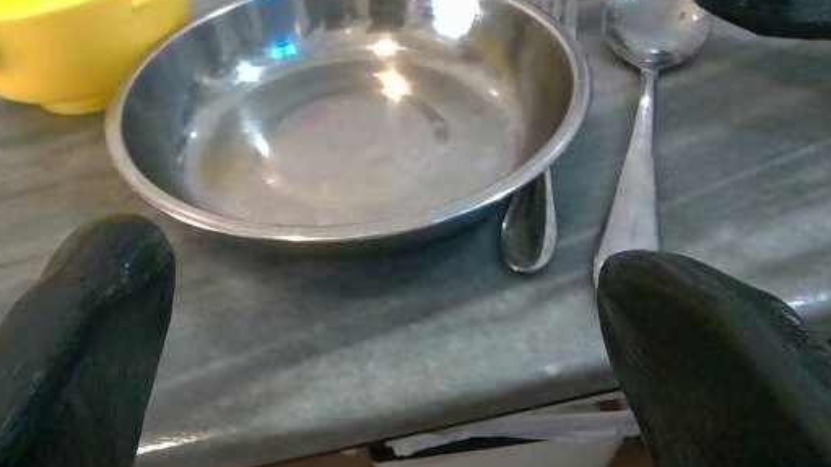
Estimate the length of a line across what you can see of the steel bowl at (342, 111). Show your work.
Actual span ≈ 15.2 cm
Edge pixels: (106, 128), (588, 94)
Span in the image = √((588 − 106)² + (128 − 94)²) = 483 px
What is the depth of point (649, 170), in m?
0.211
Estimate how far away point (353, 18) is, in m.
0.271
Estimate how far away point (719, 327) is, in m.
0.074
